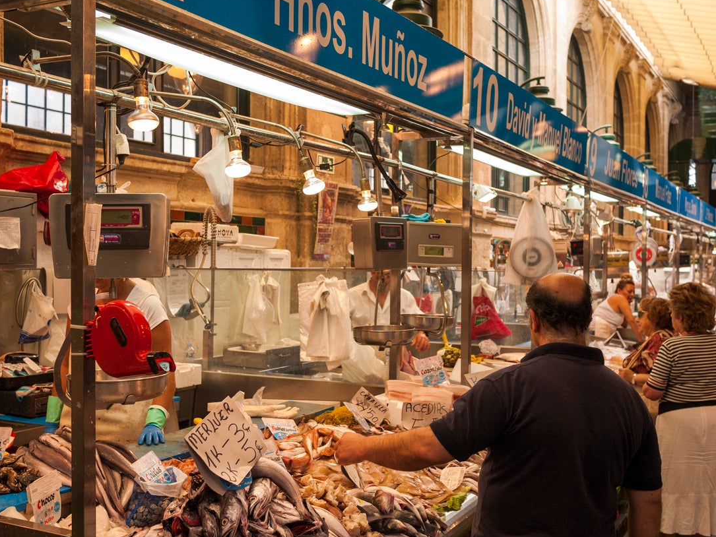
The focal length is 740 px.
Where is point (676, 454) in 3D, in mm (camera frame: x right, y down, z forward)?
(2169, 1272, 5067)

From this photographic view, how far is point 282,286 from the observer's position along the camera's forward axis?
22.0ft

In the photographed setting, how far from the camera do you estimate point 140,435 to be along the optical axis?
11.5 feet

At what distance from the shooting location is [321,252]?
363 inches

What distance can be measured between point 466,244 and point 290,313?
3.02 m

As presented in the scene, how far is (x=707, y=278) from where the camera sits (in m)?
17.3

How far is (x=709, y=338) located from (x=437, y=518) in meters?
2.66

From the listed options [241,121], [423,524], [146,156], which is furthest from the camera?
[241,121]

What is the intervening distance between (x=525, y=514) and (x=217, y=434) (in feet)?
3.16

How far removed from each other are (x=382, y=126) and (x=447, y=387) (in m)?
1.43

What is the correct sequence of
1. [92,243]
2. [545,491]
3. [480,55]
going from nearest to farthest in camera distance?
[92,243] < [545,491] < [480,55]

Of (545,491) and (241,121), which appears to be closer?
(545,491)

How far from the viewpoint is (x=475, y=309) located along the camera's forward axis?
7596 mm

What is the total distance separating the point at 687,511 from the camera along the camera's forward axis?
504 centimetres

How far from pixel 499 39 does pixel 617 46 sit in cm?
773

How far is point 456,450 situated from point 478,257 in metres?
10.9

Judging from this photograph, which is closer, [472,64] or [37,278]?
[472,64]

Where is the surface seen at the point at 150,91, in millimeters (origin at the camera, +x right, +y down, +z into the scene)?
(-890, -758, 3153)

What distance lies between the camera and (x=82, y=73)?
6.03 ft

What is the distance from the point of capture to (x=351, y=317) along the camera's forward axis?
21.2 ft

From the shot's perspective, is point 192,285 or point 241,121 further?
point 241,121

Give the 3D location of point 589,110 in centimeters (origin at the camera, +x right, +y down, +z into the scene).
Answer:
(616, -420, 1977)

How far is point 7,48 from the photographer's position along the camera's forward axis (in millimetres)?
6226
